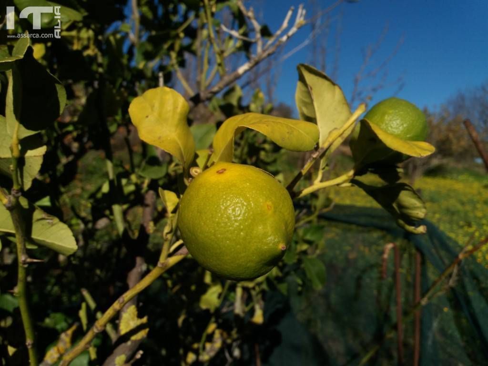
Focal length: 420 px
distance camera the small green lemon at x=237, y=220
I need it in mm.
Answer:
around 215 millimetres
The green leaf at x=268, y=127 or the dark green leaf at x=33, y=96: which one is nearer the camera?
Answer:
the green leaf
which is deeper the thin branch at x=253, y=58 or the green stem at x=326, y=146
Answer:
the thin branch
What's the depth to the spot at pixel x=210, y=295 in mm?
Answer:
around 597 millimetres
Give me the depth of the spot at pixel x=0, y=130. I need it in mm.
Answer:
around 241 millimetres
